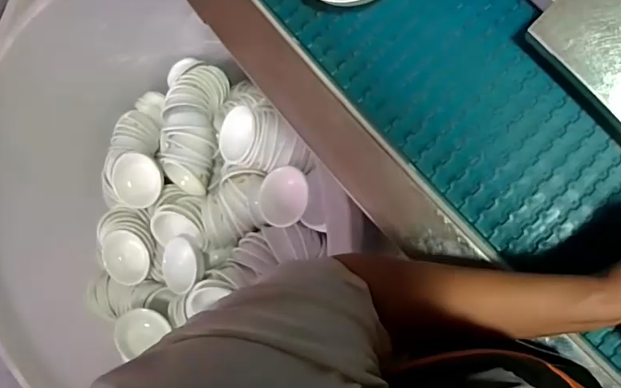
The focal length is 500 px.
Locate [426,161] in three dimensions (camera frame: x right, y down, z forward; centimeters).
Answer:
(10.6, -3.0, 44.7)

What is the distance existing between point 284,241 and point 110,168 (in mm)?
461

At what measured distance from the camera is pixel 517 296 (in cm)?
30.7

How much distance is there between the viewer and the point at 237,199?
0.951 meters

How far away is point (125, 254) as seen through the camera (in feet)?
3.258

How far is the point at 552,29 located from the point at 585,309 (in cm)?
23.8

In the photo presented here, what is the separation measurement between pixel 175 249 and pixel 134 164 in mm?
204

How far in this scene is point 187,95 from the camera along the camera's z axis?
40.72 inches

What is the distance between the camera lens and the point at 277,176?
0.909 m

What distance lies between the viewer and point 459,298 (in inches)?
12.56

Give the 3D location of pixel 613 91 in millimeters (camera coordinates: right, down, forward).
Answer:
(253, -80, 353)

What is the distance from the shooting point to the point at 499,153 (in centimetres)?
42.4

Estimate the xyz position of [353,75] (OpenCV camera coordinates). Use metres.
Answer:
(0.041, -0.114, 0.469)

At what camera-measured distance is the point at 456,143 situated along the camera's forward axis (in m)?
0.437

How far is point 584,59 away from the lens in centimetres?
35.8
